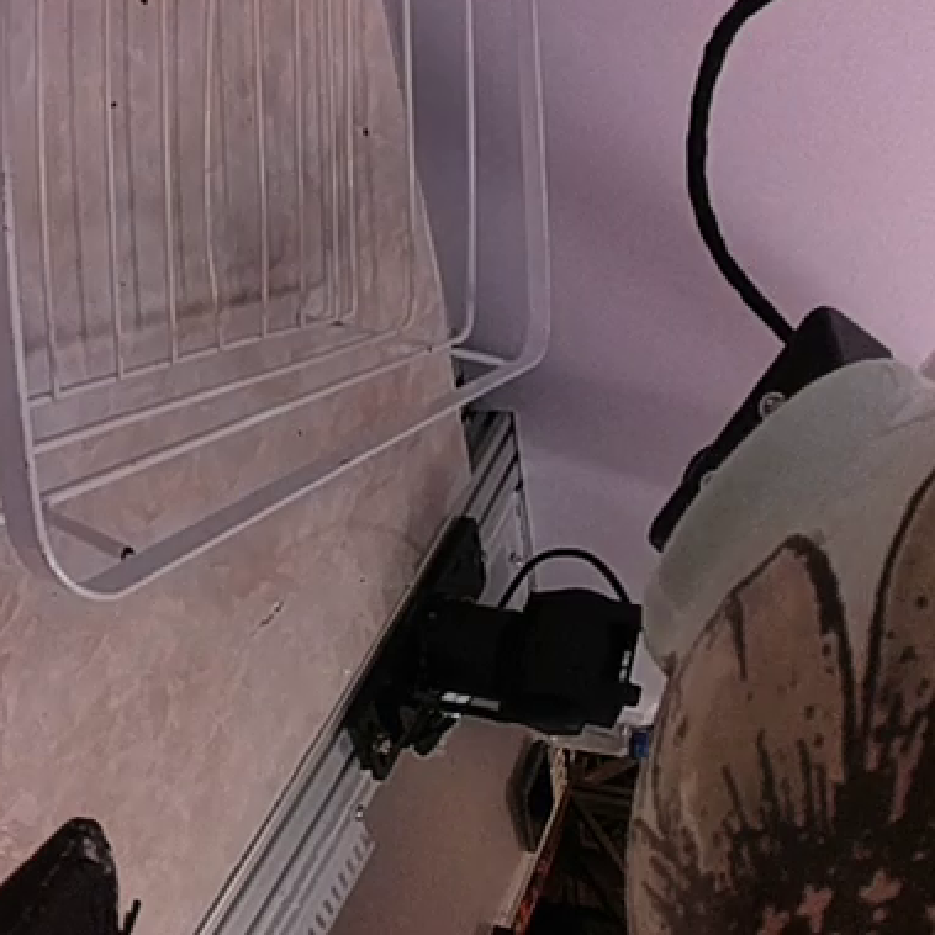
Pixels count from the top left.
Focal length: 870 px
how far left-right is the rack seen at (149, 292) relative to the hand 0.096 m to the left.
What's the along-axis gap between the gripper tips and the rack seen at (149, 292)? 0.258 m.
